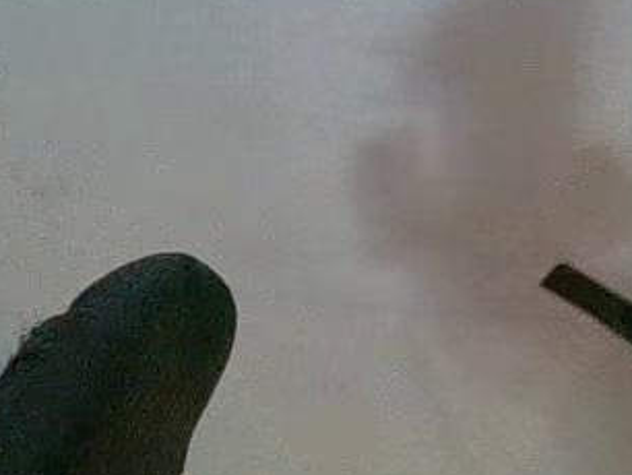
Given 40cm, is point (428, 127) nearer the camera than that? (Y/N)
Y

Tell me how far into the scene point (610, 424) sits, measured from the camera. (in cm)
37.8cm or so.

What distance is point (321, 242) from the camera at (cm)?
Roughly 35.9cm.

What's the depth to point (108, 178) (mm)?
Somewhere near 369mm.

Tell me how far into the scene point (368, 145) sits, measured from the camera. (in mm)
It's 321mm away.

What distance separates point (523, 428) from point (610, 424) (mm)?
They're about 42mm apart.

